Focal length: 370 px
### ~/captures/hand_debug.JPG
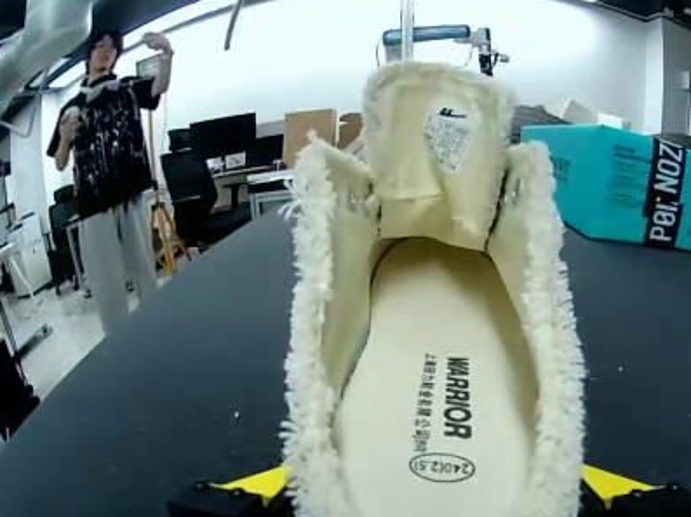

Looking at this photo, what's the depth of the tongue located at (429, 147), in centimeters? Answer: About 14.5 centimetres
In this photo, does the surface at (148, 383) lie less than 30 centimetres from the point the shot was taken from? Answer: Yes
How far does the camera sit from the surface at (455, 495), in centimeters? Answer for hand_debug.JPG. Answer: About 6.8 centimetres
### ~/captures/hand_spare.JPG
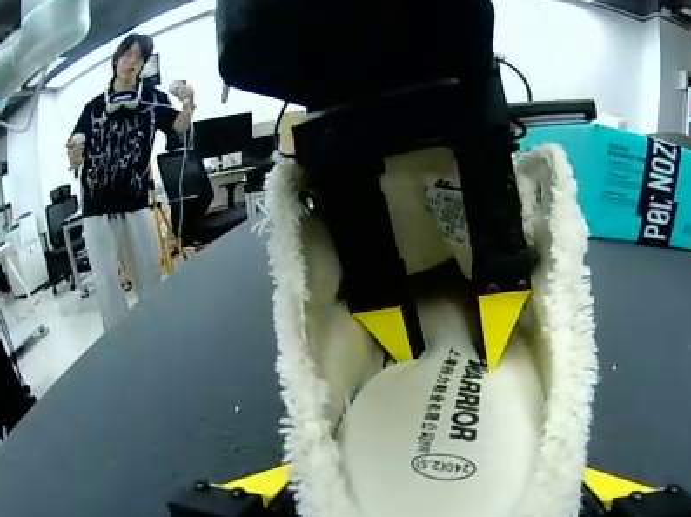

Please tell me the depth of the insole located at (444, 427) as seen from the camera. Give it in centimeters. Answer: About 9.3 centimetres
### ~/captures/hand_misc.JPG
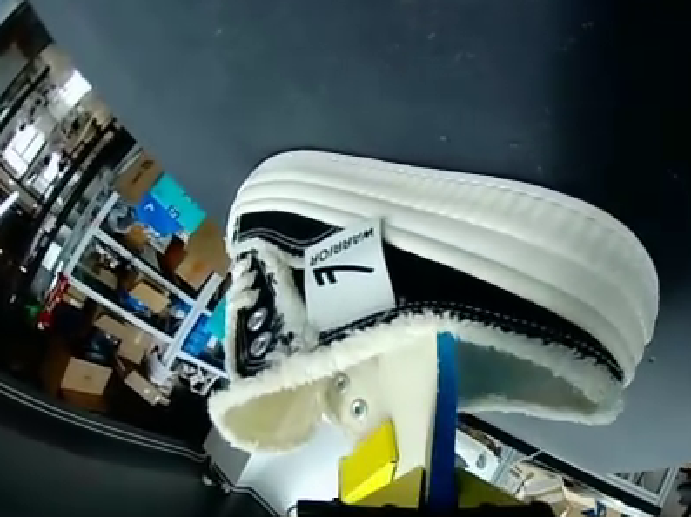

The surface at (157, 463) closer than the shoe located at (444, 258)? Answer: No
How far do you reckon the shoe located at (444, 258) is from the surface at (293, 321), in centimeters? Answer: About 6.0 centimetres
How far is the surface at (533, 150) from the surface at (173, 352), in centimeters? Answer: About 336.2 centimetres
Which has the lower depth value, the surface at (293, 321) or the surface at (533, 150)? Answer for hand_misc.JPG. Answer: The surface at (533, 150)
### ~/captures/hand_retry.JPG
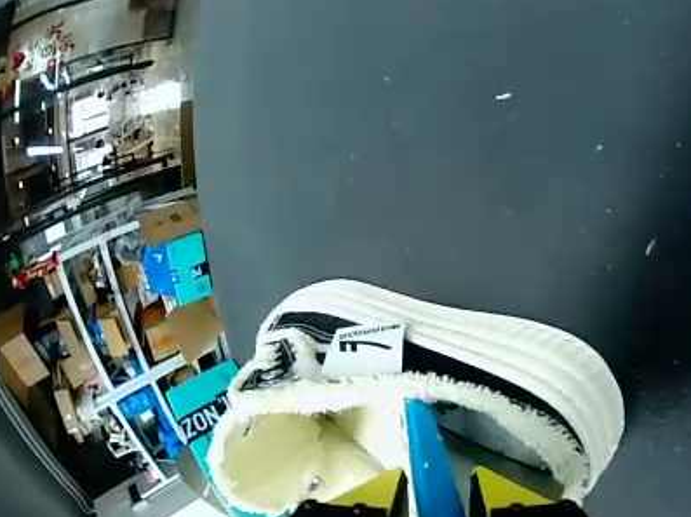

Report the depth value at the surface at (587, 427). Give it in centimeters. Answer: About 9.2 centimetres
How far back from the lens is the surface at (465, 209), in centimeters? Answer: About 15.0 centimetres
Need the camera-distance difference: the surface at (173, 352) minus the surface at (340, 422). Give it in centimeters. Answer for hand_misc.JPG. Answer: About 275.5 centimetres
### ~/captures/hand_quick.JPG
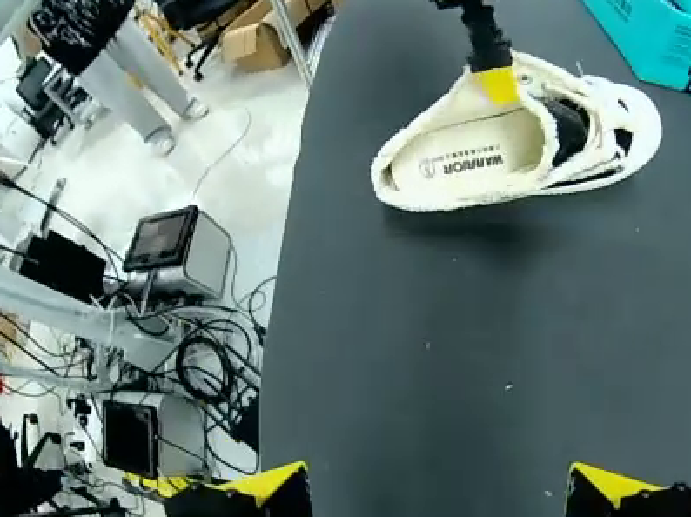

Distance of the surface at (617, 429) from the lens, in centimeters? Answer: About 21.5 centimetres
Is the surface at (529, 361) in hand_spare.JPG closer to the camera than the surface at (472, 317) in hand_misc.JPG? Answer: No
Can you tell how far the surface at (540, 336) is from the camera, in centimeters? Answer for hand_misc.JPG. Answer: About 8.2 centimetres
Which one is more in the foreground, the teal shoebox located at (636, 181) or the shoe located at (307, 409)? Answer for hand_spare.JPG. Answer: The shoe
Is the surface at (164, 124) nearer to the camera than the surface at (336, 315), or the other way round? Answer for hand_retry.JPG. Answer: The surface at (336, 315)
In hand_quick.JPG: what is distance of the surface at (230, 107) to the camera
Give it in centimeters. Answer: About 182.5 centimetres
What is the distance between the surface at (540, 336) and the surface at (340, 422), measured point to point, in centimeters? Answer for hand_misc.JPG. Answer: About 13.0 centimetres
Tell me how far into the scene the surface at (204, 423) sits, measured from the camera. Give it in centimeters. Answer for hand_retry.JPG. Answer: About 48.8 centimetres
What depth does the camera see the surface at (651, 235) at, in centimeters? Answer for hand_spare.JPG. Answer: About 35.4 centimetres
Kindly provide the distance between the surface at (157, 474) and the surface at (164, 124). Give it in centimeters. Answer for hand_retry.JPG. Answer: About 365.6 centimetres
